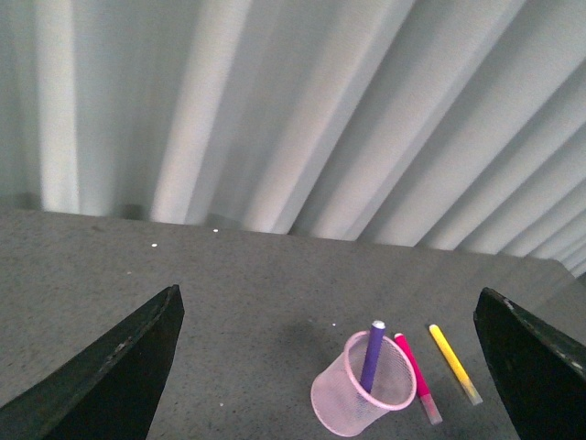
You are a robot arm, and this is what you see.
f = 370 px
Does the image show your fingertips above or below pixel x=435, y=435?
Above.
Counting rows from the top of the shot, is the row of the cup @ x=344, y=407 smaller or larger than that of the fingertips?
Larger.
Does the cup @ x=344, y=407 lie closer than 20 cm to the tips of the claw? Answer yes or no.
No.
